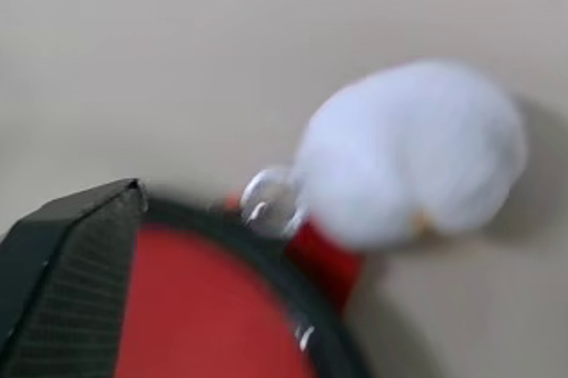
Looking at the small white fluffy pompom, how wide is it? 2 inches
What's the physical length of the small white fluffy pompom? 3 inches
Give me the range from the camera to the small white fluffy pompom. 8 inches
